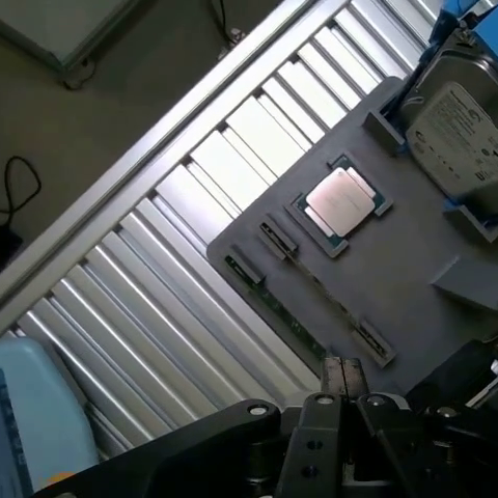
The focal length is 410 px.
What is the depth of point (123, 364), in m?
0.340
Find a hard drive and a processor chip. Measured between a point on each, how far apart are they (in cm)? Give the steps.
Hard drive: at (489, 129), depth ≈ 20.5 cm
Processor chip: at (341, 201), depth ≈ 30.9 cm
Offset in the image plane ≈ 7.0 cm
Depth offset = 30.9 - 20.5 = 10.4 cm
Total distance = sqrt(offset in the image plane^2 + depth offset^2) = sqrt(7.0^2 + 10.4^2) = 12.5 cm
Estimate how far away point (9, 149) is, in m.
1.197
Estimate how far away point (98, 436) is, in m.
0.341
